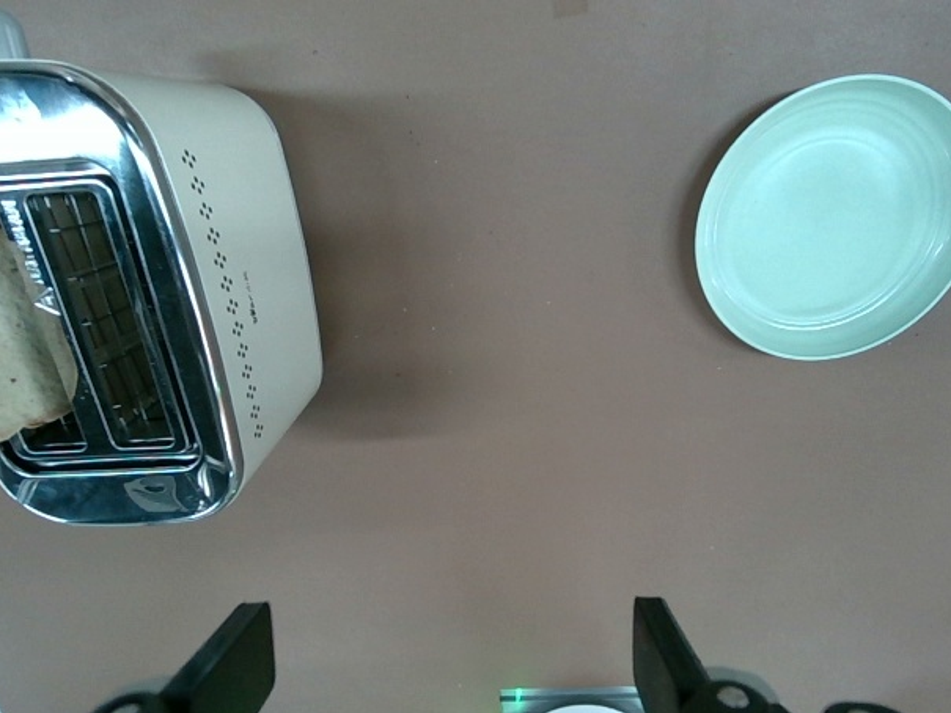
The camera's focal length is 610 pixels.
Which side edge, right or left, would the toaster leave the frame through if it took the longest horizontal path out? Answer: right
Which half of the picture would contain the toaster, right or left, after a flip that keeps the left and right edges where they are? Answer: left
